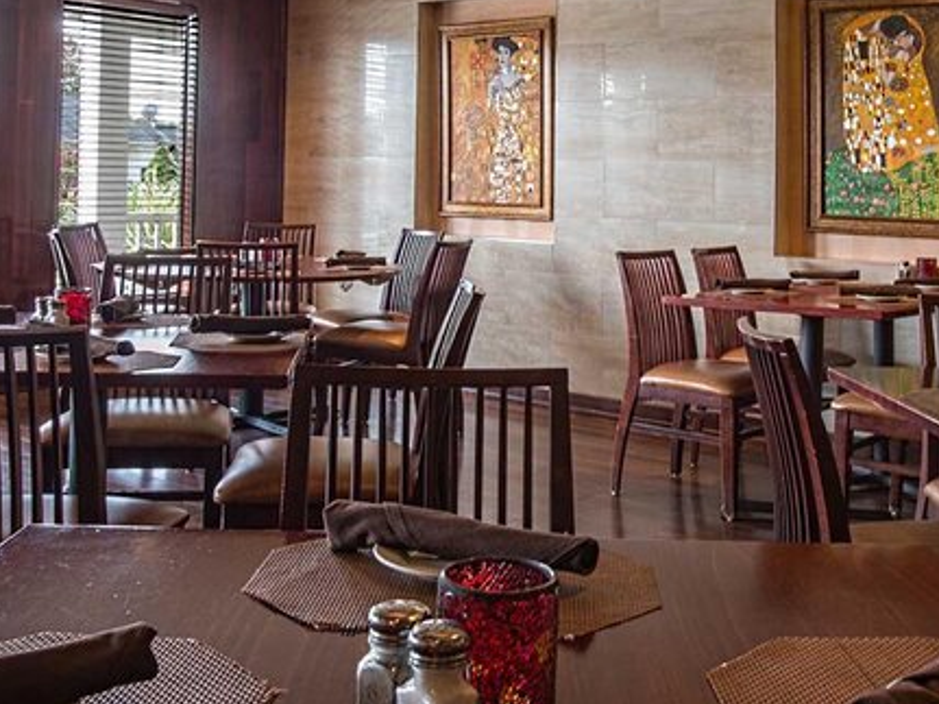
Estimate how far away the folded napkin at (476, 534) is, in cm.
148.2
